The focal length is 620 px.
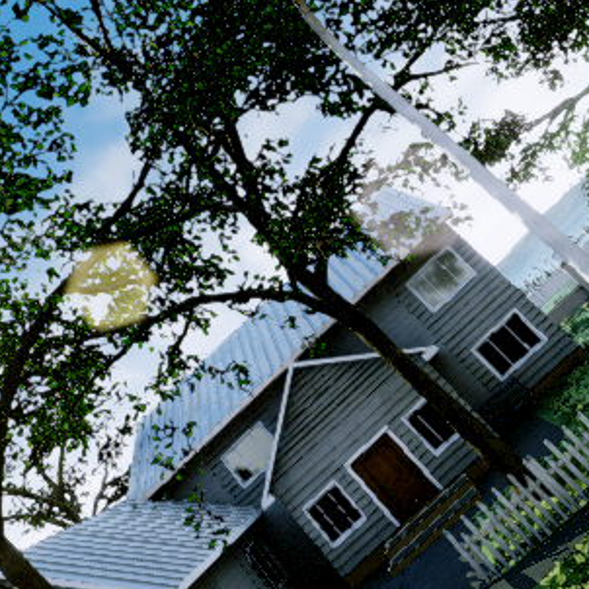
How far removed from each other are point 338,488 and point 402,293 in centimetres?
696

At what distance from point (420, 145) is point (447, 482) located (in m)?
11.9

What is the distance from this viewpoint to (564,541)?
35.5ft

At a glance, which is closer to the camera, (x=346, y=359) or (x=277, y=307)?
(x=346, y=359)

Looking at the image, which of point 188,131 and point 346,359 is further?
point 346,359

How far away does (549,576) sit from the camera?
10182mm

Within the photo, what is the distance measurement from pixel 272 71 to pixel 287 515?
15332 millimetres

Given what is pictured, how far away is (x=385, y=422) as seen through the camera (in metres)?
18.9

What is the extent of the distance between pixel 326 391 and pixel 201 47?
11.9 meters

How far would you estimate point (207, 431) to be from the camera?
73.2ft

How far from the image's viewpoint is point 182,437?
23.7 m

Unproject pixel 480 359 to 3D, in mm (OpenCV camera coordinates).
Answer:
(6028, 2063, 21427)

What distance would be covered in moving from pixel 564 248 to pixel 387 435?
11681mm

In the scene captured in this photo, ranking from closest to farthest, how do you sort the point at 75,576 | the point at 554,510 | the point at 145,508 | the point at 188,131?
the point at 188,131 < the point at 554,510 < the point at 75,576 < the point at 145,508

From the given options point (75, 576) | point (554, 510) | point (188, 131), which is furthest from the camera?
point (75, 576)

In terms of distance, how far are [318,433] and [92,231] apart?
9.37m

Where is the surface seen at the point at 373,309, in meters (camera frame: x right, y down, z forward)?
(2.66, 0.43, 22.22)

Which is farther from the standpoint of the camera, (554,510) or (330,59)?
(330,59)

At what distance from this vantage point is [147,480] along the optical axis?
76.2ft

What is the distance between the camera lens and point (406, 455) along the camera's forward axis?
61.4ft

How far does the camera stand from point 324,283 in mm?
14630

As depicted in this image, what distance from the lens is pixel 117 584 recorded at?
14.7 m

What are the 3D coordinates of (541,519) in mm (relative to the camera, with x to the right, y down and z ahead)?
(4335, 3966, 11928)
